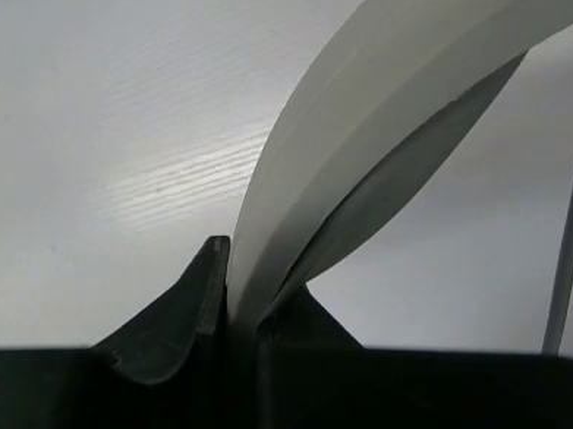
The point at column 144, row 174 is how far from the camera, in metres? 0.389 metres, roughly.
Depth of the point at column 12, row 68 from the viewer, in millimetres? 396 millimetres.
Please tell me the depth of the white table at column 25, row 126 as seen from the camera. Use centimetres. Close to 39.9 centimetres.
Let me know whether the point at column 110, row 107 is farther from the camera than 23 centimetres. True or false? True.
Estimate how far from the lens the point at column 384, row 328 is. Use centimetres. Looks like 37.4 centimetres.
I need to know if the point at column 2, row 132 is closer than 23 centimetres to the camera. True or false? False.
